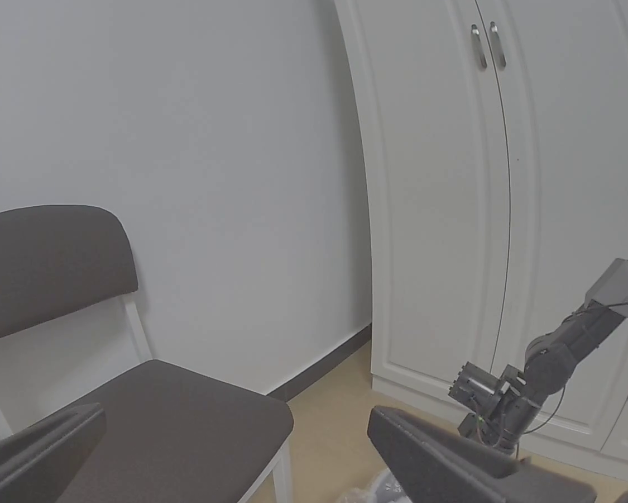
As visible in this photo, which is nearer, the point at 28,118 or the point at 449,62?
the point at 28,118

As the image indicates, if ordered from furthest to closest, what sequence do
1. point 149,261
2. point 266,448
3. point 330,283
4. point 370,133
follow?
point 330,283 > point 370,133 > point 149,261 > point 266,448

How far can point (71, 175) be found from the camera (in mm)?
447

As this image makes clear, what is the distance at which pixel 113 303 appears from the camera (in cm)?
52.5

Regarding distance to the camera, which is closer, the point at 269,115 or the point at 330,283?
the point at 269,115

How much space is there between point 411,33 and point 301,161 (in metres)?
0.512

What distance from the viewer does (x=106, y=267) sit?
46.0 centimetres

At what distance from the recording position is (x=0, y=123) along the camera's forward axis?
318mm

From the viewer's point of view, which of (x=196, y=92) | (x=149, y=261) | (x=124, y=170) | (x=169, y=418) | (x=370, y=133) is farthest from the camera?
(x=370, y=133)

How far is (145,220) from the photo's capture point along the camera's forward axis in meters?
0.582

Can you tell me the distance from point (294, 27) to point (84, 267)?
106.7cm

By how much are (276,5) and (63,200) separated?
96.7 cm

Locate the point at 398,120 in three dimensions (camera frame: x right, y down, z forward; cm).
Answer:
(24.7, -35.7, 78.2)

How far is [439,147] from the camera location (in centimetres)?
73.3

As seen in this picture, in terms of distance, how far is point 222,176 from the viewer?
739 millimetres

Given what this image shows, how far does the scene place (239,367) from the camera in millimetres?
829

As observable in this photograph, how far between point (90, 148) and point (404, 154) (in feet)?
2.587

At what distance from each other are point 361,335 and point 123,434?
117.5 cm

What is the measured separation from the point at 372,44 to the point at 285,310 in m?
0.863

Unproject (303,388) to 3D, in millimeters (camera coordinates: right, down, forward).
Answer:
(-21, 534, 1078)

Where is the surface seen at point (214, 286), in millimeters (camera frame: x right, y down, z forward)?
(-265, 96, 742)

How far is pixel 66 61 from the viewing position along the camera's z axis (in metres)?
0.402

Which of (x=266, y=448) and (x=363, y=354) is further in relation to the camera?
(x=363, y=354)
